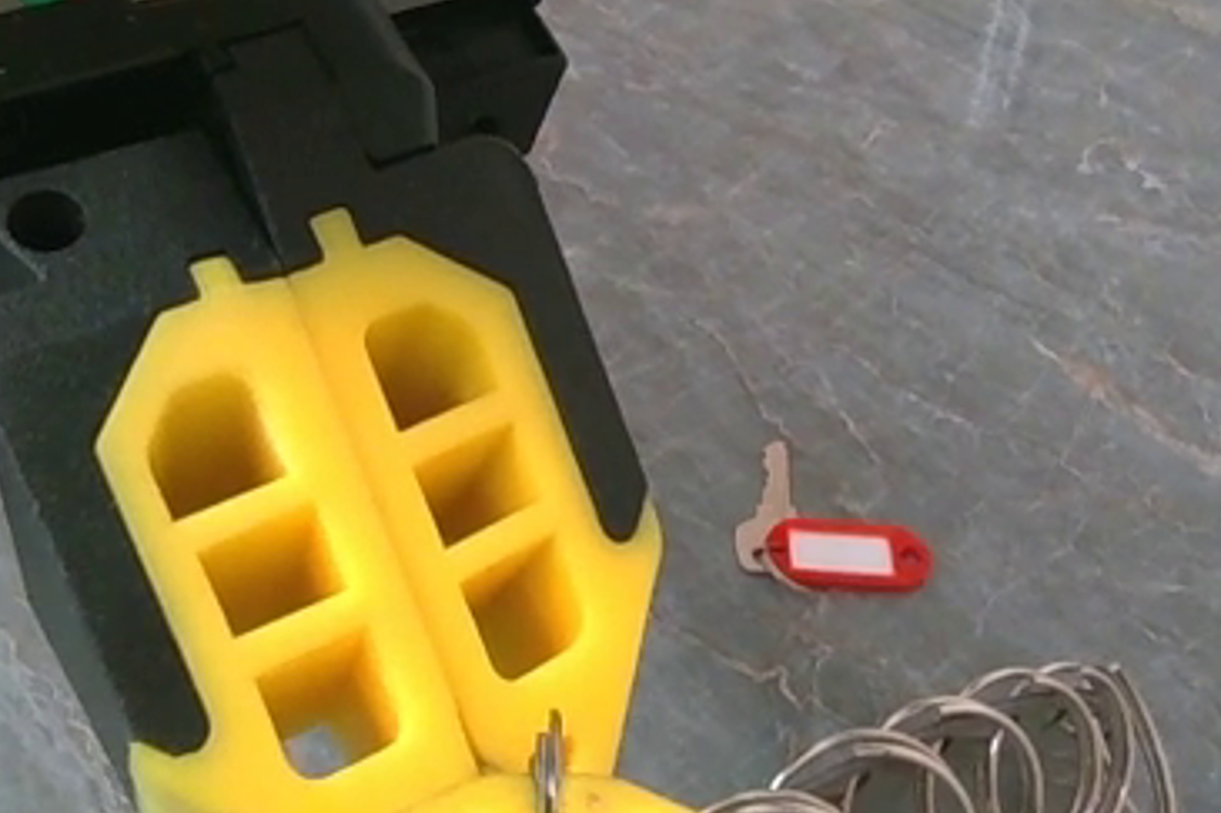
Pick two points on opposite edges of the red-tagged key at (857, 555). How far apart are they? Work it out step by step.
Physical size ≈ 4.9 cm
Endpoints: (766, 550), (930, 560)
Size in pixels = √((930 - 766)² + (560 - 550)²) = 164 px
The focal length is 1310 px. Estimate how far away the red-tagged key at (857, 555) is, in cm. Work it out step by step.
Distance = focal length × physical size / size in pixels = 1310 × 4.9 / 164 = 39.1 cm
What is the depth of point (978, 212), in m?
0.51
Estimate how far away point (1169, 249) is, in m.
0.49
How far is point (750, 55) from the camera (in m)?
0.60
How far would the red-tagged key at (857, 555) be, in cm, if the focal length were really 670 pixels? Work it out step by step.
Distance = focal length × physical size / size in pixels = 670 × 4.9 / 164 = 20.0 cm
